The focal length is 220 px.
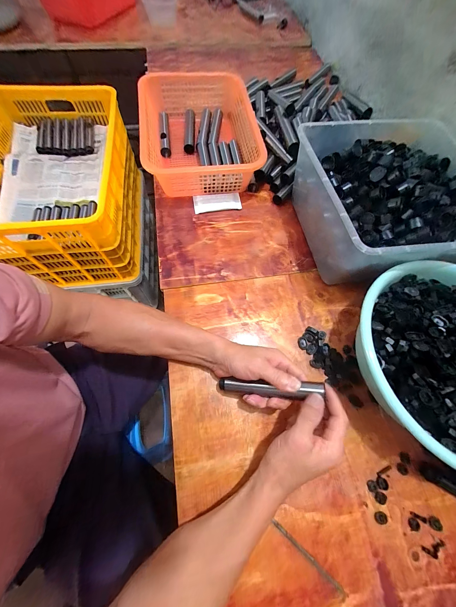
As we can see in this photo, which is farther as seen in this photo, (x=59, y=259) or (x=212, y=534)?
(x=59, y=259)

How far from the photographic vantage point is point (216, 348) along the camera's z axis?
0.33m

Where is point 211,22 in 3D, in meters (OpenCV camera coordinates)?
(-0.063, -1.094, 0.865)

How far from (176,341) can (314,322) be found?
255 millimetres

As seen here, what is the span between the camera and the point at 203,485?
0.32 meters

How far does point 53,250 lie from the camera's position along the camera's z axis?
62.4cm

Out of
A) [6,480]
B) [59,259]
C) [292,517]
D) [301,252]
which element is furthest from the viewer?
[59,259]

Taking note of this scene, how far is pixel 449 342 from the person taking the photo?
324 mm

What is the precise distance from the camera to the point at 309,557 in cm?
29.1

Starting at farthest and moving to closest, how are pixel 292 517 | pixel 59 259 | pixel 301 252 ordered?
pixel 59 259 > pixel 301 252 > pixel 292 517

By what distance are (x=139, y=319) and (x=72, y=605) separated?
42.1 centimetres

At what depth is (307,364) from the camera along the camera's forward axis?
388mm

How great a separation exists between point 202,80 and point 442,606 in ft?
3.37

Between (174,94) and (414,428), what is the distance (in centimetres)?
85.7

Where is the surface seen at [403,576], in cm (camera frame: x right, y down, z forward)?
(22.8, 35.6, 29.0)

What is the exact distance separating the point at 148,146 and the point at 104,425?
22.61 inches

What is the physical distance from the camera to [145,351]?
0.35 meters

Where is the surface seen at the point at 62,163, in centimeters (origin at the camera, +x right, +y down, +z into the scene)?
(-55.4, -46.9, 74.4)

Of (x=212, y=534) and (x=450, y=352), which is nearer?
(x=212, y=534)

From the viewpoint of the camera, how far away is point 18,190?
28.20 inches

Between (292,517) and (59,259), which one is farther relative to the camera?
(59,259)

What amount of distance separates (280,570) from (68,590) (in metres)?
0.32

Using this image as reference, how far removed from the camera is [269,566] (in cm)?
28.6
